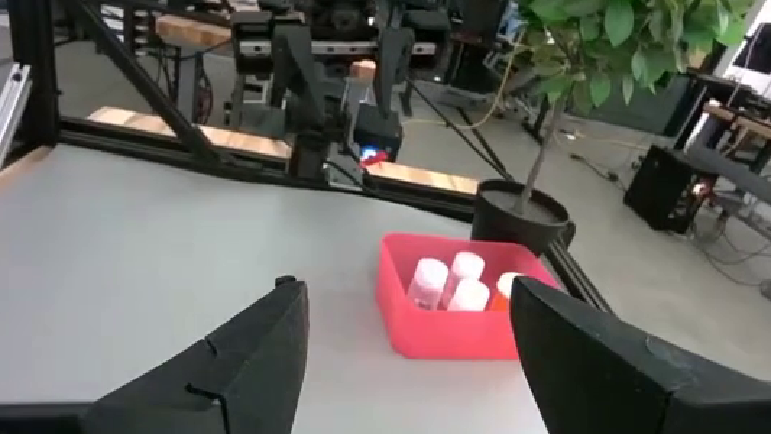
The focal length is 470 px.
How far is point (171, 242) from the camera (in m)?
0.511
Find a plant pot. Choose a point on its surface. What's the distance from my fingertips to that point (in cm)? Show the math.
Where the fingertips would meet: pixel (423, 301), depth ≈ 10.9 cm
Plant pot: pixel (531, 230), depth ≈ 53.7 cm
Ahead = object depth − fingertip depth = 53.7 − 10.9 = 42.8 cm
Right of the fingertips ≈ 16.6 cm
Down from the fingertips ≈ -0.8 cm
Straight-line distance = √(ahead² + right² + down²) = √(42.8² + 16.6² + (-0.8)²) = 45.9 cm
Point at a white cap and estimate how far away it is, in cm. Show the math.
Location: (470, 297)
Edges: (453, 295), (489, 295)
Span in the image = 489 − 453 = 36 px
Physical span ≈ 3.4 cm
Distance from the camera = focal length × physical span / span in the image = 470 × 3.4 / 36 = 44.4 cm
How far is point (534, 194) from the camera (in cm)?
62.3
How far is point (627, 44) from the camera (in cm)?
40.1
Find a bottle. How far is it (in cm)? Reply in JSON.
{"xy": [428, 281], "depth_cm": 46.4}
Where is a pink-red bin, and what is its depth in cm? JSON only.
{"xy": [431, 334], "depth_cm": 42.1}
